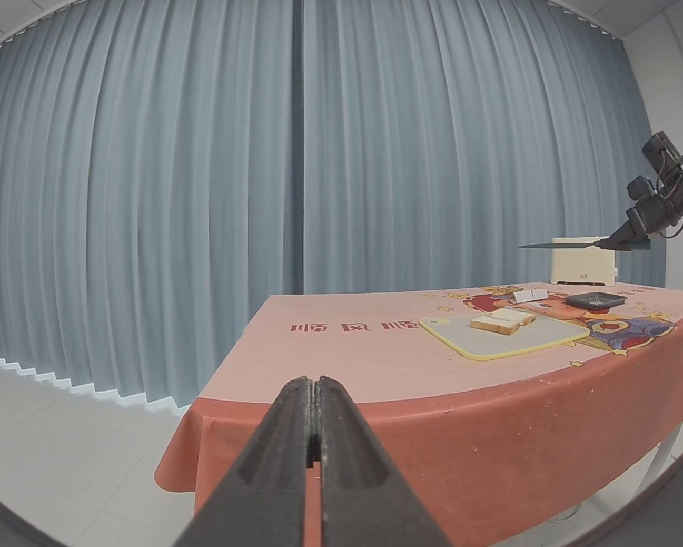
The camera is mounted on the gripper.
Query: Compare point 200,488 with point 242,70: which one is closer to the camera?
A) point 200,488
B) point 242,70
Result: A
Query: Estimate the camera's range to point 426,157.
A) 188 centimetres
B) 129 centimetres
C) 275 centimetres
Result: B
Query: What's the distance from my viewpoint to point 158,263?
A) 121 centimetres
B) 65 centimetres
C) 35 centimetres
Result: A
